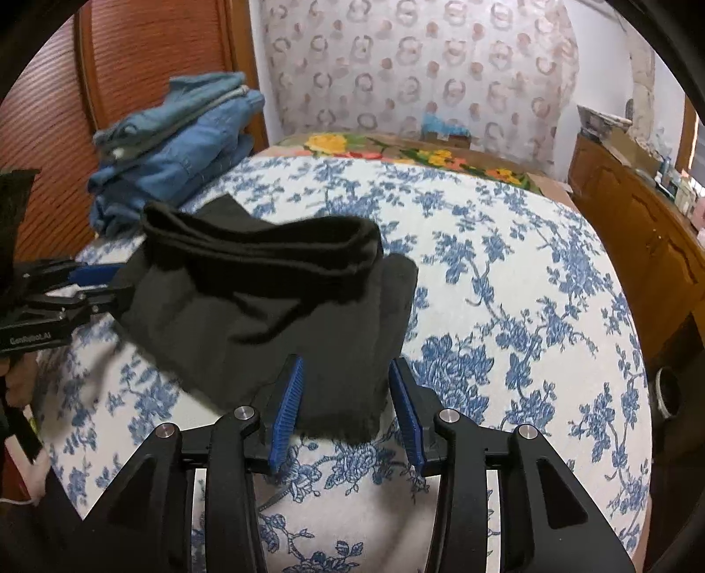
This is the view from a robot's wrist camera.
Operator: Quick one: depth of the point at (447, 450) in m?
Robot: roughly 0.064 meters
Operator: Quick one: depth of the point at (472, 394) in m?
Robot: roughly 0.127 meters
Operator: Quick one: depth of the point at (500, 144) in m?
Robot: roughly 1.483 meters
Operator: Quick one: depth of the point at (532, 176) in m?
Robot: roughly 0.960 meters
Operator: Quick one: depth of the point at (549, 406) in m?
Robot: roughly 0.113 meters
